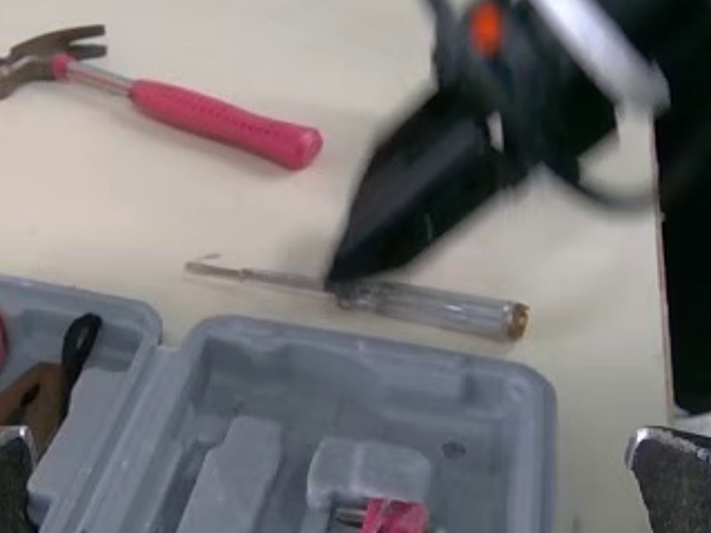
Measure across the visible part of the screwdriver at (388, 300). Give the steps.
True size ≈ 13.2 cm
Edge pixels: (186, 265), (526, 324)
Size in pixels = √((526 - 186)² + (324 - 265)²) = 345 px
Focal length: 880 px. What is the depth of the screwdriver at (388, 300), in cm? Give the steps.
Depth = focal length × true size / size in pixels = 880 × 13.2 / 345 = 33.7 cm
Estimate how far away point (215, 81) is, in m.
0.46
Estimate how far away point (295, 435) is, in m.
0.27
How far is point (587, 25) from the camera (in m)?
0.25
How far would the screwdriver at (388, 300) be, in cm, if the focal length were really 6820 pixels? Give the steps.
Depth = focal length × true size / size in pixels = 6820 × 13.2 / 345 = 260.9 cm
